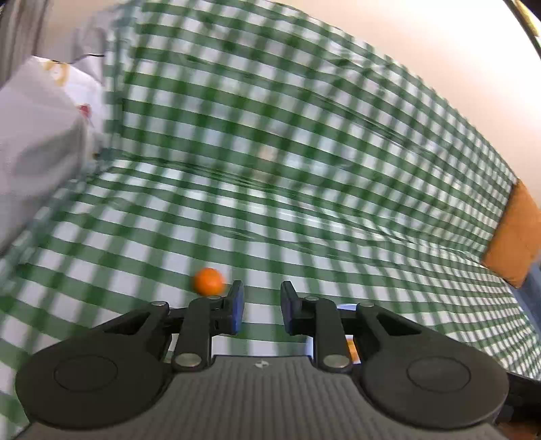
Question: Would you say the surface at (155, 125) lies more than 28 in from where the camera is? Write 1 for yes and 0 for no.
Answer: 0

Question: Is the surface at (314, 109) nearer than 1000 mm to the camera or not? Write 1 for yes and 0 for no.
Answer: 1

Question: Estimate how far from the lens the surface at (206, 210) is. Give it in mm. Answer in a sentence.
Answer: From the viewpoint of this photo, the surface at (206, 210) is 451 mm away.

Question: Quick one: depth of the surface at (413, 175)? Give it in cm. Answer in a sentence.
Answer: The distance between the lens and the surface at (413, 175) is 59.1 cm.

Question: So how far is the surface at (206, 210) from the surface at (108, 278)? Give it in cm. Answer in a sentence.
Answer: In the real scene, the surface at (206, 210) and the surface at (108, 278) are separated by 22.4 cm, point to point.

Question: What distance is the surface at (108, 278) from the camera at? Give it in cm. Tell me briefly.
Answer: The depth of the surface at (108, 278) is 27.1 cm.

